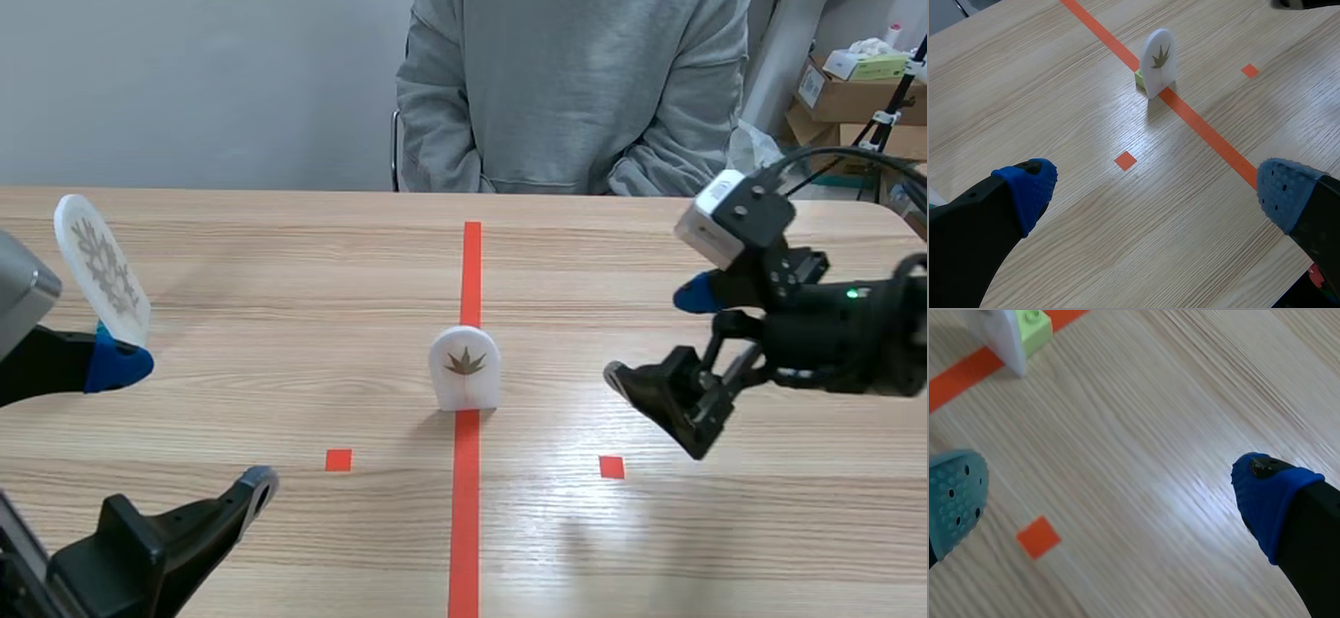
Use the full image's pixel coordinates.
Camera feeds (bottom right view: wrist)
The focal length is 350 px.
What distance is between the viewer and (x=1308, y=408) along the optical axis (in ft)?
0.846

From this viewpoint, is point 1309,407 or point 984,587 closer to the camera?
point 984,587

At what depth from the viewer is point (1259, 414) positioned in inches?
9.94

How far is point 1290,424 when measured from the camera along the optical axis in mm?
253

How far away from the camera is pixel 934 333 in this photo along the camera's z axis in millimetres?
238

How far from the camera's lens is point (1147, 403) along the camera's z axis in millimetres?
244

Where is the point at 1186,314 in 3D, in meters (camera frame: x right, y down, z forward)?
(0.040, -0.117, 0.265)

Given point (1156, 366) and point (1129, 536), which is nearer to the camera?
point (1129, 536)

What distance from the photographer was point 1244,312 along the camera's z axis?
0.272 m

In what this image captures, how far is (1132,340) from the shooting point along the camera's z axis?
25.5 cm

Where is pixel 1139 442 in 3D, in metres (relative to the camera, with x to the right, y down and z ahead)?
(0.004, -0.015, 0.237)

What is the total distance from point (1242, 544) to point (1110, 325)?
18.2 cm

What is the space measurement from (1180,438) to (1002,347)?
130mm

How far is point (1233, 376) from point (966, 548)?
0.705ft

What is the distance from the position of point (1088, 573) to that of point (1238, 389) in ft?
0.548

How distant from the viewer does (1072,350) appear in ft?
0.811

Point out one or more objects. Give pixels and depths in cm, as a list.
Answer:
- green block (1029, 320): 22.3 cm
